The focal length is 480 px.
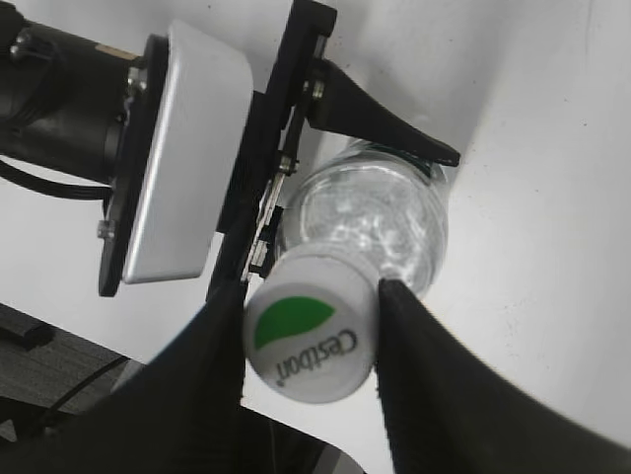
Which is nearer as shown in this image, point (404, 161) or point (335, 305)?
point (335, 305)

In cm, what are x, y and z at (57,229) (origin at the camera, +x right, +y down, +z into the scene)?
(-18.1, 0.8, 34.0)

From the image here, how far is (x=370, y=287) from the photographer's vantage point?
4.31 inches

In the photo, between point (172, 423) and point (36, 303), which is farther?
point (36, 303)

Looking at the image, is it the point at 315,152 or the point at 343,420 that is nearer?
the point at 315,152

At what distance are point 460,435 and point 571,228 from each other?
0.717 ft

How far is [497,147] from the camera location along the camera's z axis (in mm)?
247

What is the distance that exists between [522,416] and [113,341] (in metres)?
0.347

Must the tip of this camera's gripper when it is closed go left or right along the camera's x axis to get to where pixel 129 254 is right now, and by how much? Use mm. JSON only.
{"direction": "left", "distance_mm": 51}

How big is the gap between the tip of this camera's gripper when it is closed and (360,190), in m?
0.052

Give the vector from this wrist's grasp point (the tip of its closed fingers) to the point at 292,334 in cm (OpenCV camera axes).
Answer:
(-0.4, -0.1, -1.8)

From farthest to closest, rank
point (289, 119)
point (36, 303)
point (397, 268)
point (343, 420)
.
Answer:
point (36, 303)
point (343, 420)
point (289, 119)
point (397, 268)

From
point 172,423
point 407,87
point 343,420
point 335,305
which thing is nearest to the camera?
point 172,423

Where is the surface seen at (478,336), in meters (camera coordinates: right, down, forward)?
(0.093, 0.068, 0.280)

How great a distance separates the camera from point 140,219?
0.427ft

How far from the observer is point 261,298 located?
0.347 ft

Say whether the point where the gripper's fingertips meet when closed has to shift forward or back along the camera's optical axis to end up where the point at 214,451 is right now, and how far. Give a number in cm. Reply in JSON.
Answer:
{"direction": "back", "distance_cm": 3.5}

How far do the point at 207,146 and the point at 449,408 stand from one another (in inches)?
3.49

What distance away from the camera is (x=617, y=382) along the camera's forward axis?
0.267 meters

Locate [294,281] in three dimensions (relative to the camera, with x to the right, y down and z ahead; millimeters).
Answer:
(-5, 14, 105)

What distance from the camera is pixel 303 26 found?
0.189 m

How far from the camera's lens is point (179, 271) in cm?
14.2

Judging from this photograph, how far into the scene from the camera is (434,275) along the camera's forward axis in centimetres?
16.2

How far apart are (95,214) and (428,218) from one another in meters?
0.250

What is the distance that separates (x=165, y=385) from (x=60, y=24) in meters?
0.287

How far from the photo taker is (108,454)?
59mm

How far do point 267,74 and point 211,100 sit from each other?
0.493 feet
